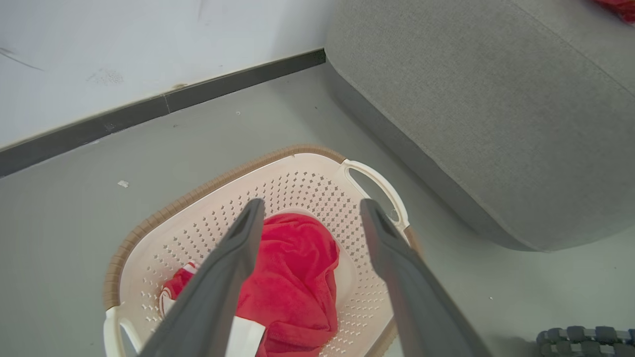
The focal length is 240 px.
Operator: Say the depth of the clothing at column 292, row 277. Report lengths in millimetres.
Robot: Looking through the camera, the clothing at column 292, row 277 is about 311 mm away.
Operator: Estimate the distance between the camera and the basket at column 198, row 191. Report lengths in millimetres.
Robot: The distance between the lens and the basket at column 198, row 191 is 243 mm.
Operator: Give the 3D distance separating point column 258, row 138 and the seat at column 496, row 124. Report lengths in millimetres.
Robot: Taking depth into account, point column 258, row 138 and the seat at column 496, row 124 are 389 mm apart.
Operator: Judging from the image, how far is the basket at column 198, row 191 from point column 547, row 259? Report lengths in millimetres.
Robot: The segment joining the basket at column 198, row 191 and point column 547, row 259 has a length of 698 mm.
